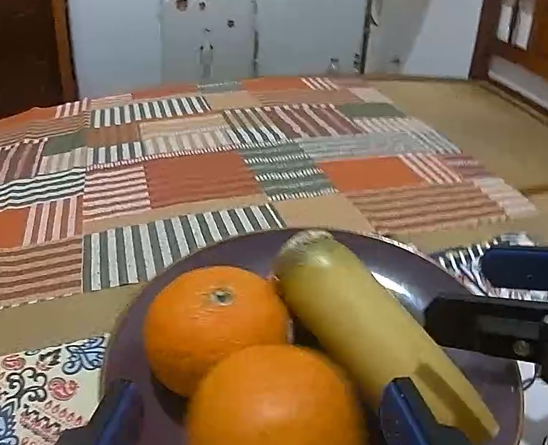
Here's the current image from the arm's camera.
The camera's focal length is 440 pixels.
What depth would a depth sensor at the camera report for pixel (128, 334)? Round it.
8 inches
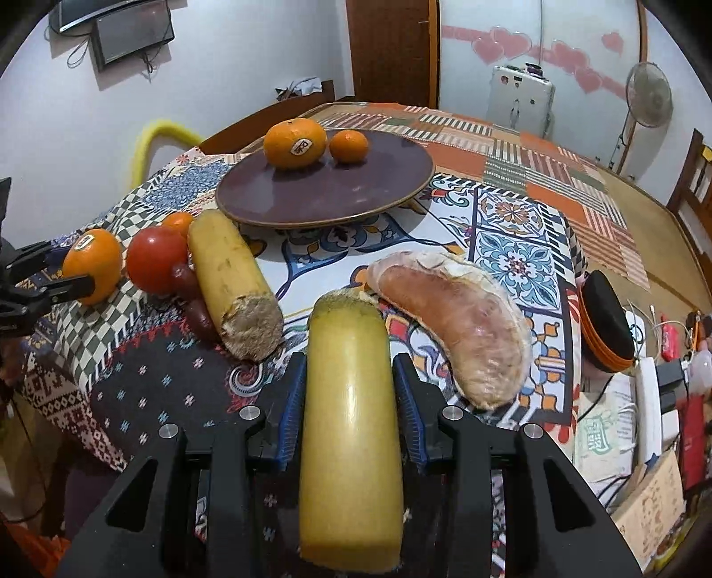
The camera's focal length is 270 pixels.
What depth would a depth sensor at the camera report for pixel (491, 272)? Round it.
6 inches
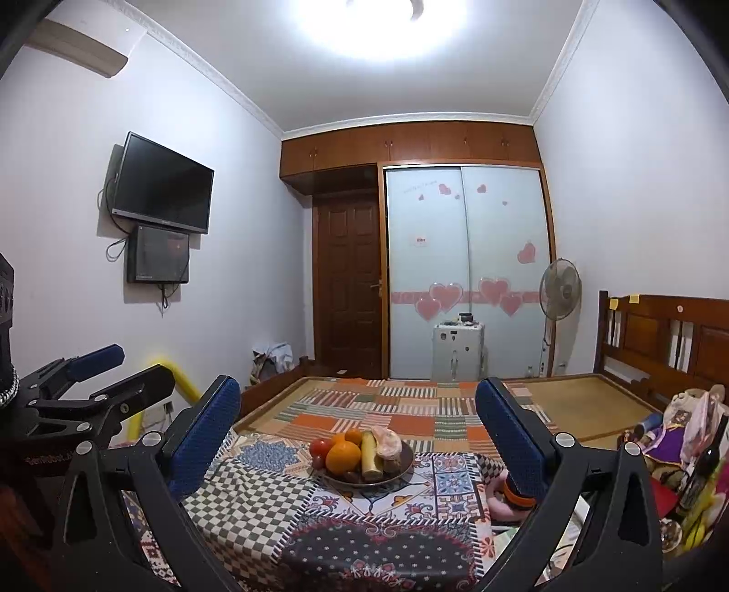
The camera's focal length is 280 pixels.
What depth would a depth sensor at the camera report for pixel (354, 389)? Round it.
59 inches
